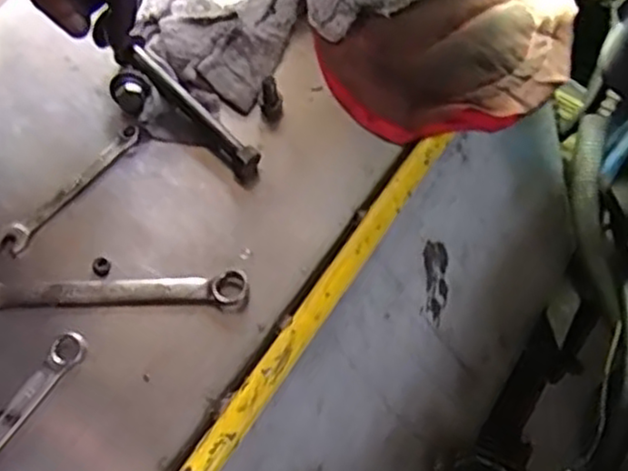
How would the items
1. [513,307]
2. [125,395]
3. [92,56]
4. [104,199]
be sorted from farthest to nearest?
[513,307] → [92,56] → [104,199] → [125,395]

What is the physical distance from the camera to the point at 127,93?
461 millimetres

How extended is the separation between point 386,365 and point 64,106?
0.913 feet

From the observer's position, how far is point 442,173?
509 mm

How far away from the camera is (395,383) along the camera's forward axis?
494mm

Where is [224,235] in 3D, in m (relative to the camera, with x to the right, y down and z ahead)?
(-0.054, 0.000, 0.438)

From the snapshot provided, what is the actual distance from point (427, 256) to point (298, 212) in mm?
112

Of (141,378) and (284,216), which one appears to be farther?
(284,216)

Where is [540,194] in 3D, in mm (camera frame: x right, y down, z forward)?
(186, -34, 599)

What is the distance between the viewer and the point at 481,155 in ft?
1.769

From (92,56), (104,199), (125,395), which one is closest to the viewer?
(125,395)

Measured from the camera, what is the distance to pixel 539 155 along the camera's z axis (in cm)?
59.8

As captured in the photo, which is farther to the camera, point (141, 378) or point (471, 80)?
point (471, 80)

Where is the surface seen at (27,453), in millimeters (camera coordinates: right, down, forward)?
(-147, 112, 369)

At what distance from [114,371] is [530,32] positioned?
1.143ft

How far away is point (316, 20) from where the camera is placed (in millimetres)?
506

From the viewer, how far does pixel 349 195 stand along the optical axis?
0.458 meters

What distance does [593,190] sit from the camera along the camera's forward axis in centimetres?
64.3

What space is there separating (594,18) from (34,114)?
0.571 m

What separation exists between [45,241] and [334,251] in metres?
0.174

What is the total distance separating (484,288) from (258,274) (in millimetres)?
209

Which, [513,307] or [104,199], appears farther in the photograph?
[513,307]

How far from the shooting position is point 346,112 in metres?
0.483
